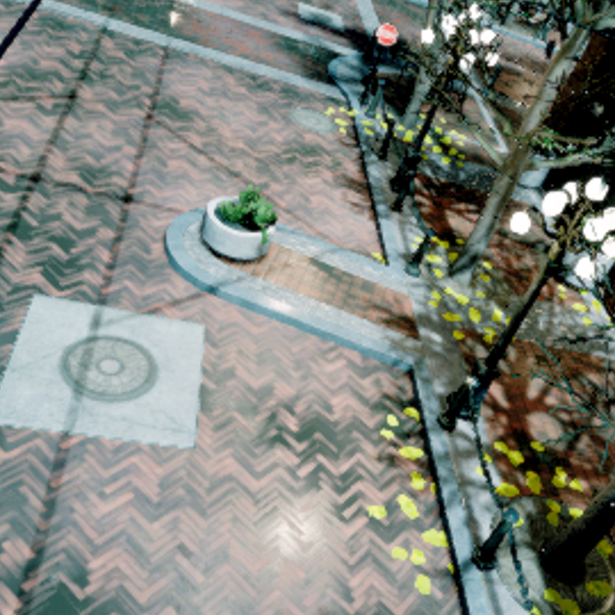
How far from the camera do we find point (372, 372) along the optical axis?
10050 millimetres

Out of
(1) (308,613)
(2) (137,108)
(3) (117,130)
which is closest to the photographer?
(1) (308,613)

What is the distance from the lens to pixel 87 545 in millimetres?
7040

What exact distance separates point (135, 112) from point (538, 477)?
31.1 ft

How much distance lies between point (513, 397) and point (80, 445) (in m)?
5.86

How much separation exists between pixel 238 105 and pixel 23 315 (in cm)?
775

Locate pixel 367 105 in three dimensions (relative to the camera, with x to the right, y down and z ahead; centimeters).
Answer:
(149, -475, 1712)

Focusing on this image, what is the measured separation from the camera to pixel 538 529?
8480 mm

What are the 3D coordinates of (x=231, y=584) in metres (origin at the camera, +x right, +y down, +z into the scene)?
(-0.69, 2.64, 7.10)

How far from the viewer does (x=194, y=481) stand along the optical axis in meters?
7.89

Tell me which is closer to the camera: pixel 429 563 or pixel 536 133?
pixel 429 563

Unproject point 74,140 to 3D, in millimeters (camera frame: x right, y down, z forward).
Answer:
(-3703, -2710, 12342)

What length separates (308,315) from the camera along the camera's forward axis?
10.4 meters

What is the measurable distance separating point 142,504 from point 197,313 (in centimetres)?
309

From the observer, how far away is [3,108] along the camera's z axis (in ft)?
40.8

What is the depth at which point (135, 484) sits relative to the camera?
302 inches

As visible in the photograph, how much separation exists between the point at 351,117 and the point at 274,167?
3.70m

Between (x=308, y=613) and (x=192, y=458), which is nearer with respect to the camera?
(x=308, y=613)

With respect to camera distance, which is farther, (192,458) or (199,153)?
(199,153)

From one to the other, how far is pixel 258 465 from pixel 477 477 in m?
2.73

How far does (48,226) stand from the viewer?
34.3ft

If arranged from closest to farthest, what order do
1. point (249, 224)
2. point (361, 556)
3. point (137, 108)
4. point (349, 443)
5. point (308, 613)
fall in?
1. point (308, 613)
2. point (361, 556)
3. point (349, 443)
4. point (249, 224)
5. point (137, 108)

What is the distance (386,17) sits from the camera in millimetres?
23979
